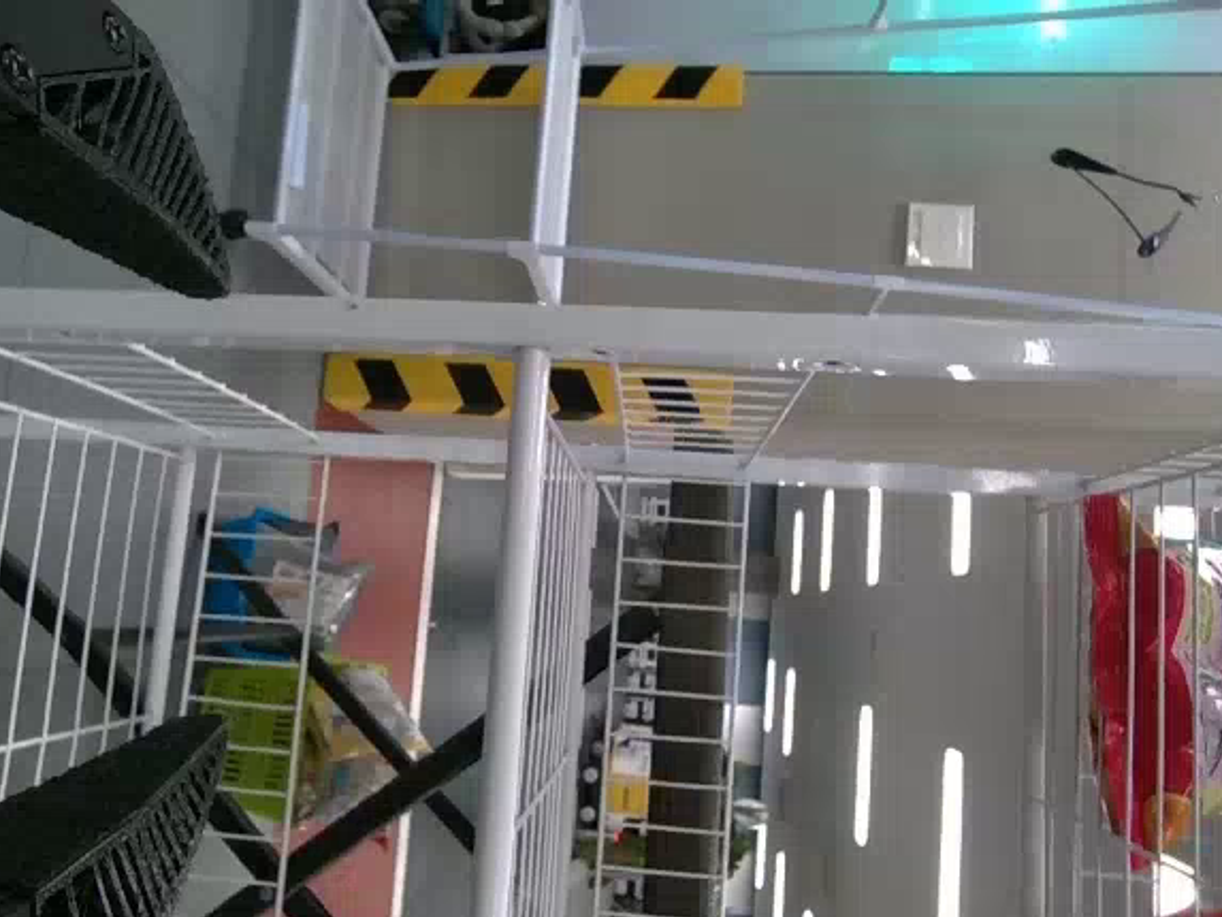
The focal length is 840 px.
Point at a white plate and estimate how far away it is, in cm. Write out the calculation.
Pixel: (941, 235)
Edge pixels: (907, 234), (973, 238)
Size in pixels = √((973 − 907)² + (238 − 234)²) = 66 px
Real size ≈ 11.8 cm
Depth = focal length × real size / size in pixels = 840 × 11.8 / 66 = 150.2 cm
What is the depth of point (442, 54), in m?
1.790
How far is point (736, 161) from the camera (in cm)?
163.4
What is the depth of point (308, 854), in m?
0.702
